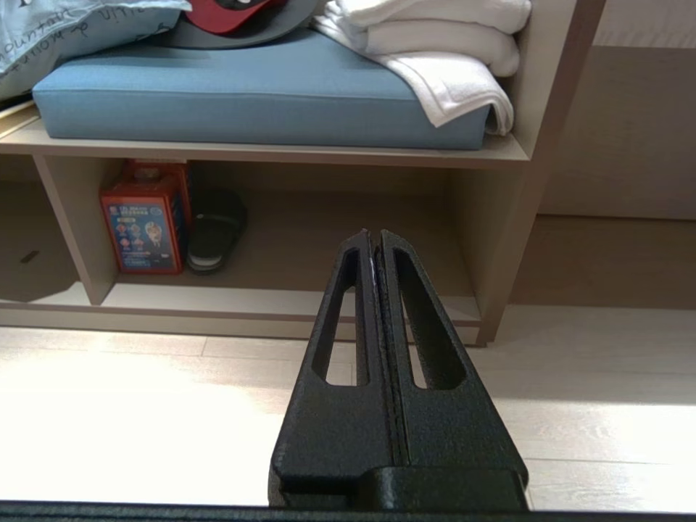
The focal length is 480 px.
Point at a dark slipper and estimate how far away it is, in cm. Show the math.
Pixel: (220, 211)
Edge pixels: (194, 229), (240, 234)
Span in pixels = √((240 - 194)² + (234 - 229)²) = 46 px
True span ≈ 10.6 cm
Depth = focal length · true span / span in pixels = 480 · 10.6 / 46 = 110.6 cm
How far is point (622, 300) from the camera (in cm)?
108.9
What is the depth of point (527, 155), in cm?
74.4
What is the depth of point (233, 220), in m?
1.107
